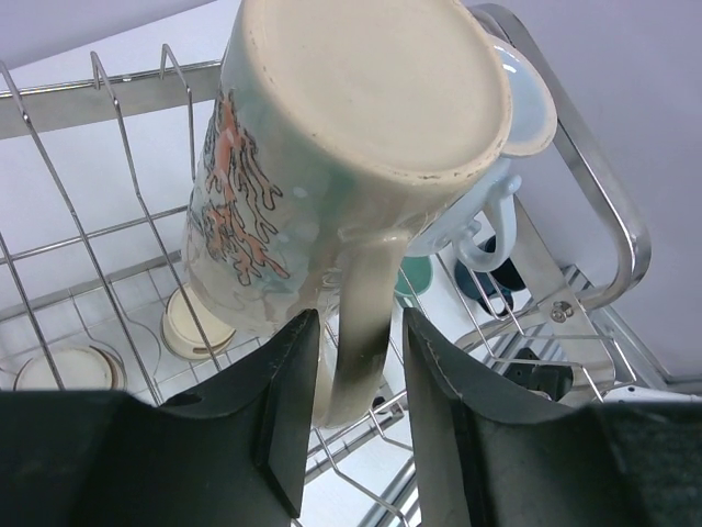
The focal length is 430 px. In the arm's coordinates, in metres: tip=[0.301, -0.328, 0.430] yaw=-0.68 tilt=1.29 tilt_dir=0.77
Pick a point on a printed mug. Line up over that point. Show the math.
Printed mug: at (330, 165)
Going straight down, the gripper lands at: (359, 319)
Offset right in the picture ≈ -0.031 m
Offset up in the picture ≈ 0.015 m
Picture right, in the arm's axes = (cos(yaw), sin(yaw)) = (cos(-0.68), sin(-0.68)) = (0.778, -0.629)
Picture up, in the arm's axes = (-sin(yaw), cos(yaw)) = (0.629, 0.778)
Move = offset right * picture right + offset up * picture up = -0.031 * (0.778, -0.629) + 0.015 * (0.629, 0.778) = (-0.015, 0.031) m
Target = tip + move = (0.301, -0.328) + (-0.015, 0.031) = (0.286, -0.297) m
Length of the move = sqrt((-0.015)^2 + 0.031^2) = 0.034 m
Lined up to begin with (within 0.02 m)? 0.034 >= 0.02, so no
